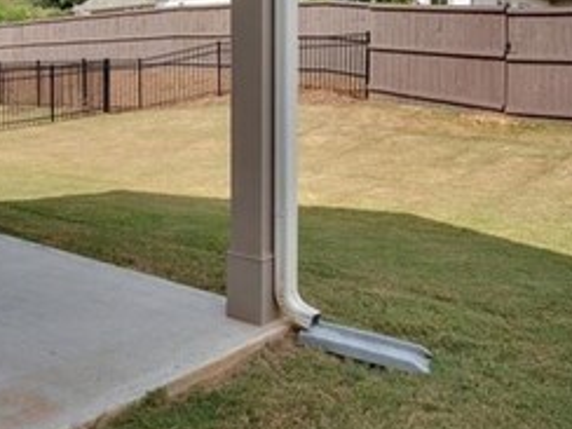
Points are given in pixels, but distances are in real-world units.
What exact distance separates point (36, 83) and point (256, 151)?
47.5 feet

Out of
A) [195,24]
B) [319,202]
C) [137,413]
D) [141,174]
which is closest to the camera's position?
[137,413]

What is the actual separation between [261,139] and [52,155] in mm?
7709

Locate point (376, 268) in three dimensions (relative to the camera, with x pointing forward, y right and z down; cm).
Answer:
(504, 57, 33)

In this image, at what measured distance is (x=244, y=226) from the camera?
376 cm

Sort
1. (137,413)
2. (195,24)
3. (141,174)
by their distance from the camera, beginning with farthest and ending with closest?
(195,24) → (141,174) → (137,413)

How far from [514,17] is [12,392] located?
9820mm

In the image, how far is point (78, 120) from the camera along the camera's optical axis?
1366 centimetres

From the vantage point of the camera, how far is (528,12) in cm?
1085

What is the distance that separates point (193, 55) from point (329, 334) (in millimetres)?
12197

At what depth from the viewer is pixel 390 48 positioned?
40.4 ft

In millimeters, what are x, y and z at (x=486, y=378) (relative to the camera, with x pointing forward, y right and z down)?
(3410, 839, 681)

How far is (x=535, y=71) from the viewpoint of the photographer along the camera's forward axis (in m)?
11.0

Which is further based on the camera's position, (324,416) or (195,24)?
(195,24)

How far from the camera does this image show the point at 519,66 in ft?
36.3

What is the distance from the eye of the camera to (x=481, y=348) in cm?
374

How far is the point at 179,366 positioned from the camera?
323cm

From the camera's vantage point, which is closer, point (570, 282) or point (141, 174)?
point (570, 282)

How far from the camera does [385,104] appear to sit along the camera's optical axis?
12124mm

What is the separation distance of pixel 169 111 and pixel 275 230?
389 inches

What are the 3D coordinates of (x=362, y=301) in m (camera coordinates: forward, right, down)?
(4.33, 0.41, 0.47)

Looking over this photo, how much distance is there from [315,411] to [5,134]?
11.2 meters

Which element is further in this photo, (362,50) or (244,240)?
(362,50)
